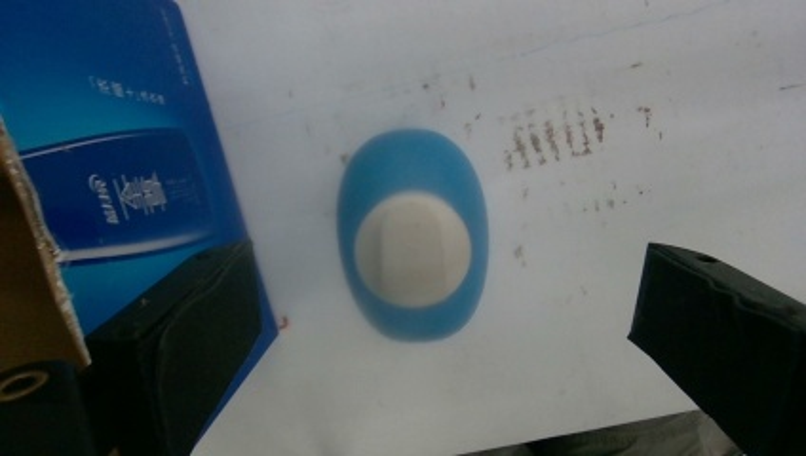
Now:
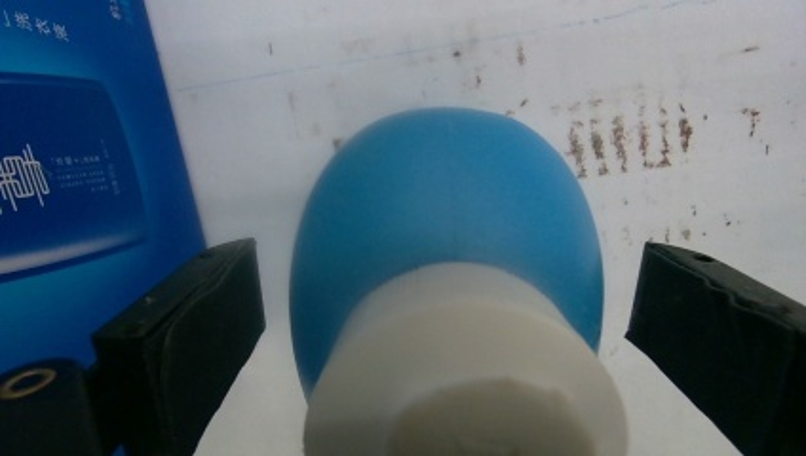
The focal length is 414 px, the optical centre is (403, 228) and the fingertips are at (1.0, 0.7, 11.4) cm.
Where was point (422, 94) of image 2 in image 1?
[403, 116]
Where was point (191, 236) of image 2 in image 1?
[240, 235]
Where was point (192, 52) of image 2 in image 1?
[233, 101]
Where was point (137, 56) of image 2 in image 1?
[198, 108]
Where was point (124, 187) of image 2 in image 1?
[202, 199]
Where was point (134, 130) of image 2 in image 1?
[201, 160]
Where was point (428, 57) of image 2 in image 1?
[405, 90]
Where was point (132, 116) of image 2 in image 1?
[199, 151]
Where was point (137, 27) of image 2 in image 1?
[196, 88]
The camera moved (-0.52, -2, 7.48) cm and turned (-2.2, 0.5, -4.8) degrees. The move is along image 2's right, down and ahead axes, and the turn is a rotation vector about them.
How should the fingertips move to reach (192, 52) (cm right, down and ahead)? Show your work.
Match in image 1: (233, 101)
Lens distortion: small
Corrected for the turn = (233, 101) rotated by (2.2, -0.5, 4.8) degrees = (239, 69)
Parallax in x = 239 − 192 = 47 px
Pixels from centre = 239 − 403 = -164 px
Depth = (focal length × move right − pixels from centre × move ahead) ÷ parallax = (414 × (-0.52) − (-164) × 7.48) ÷ 47 = (-215.28 − (-1226.72)) ÷ 47 = 1011.44 ÷ 47 = 21.5 cm
Right of the camera = (x − centre x) × depth ÷ focal length = (192 − 403) × 21.5 ÷ 414 = -11.0 cm
Down from the camera = (y − centre y) × depth ÷ focal length = (52 − 228) × 21.5 ÷ 414 = -9.1 cm
Offset = (right, down, depth) − fingertips = (-11.0, -9.1, 21.5) − (1.0, 0.7, 11.4) = (-12.0, -9.8, 10.1) cm
Between the fingers? no
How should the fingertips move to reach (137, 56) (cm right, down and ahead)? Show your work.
Match in image 1: (198, 108)
Lens distortion: small
Corrected for the turn = (198, 108) rotated by (2.2, -0.5, 4.8) degrees = (202, 73)
Parallax in x = 202 − 137 = 65 px
Pixels from centre = 202 − 403 = -201 px
Depth = (focal length × move right − pixels from centre × move ahead) ÷ parallax = (414 × (-0.52) − (-201) × 7.48) ÷ 65 = (-215.28 − (-1503.48)) ÷ 65 = 1288.2 ÷ 65 = 19.8 cm
Right of the camera ≈ -12.9 cm
Down from the camera ≈ -8.3 cm
Offset = (right, down, depth) − fingertips = (-12.9, -8.3, 19.8) − (1.0, 0.7, 11.4) = (-13.9, -9.0, 8.4) cm
Between the fingers? no
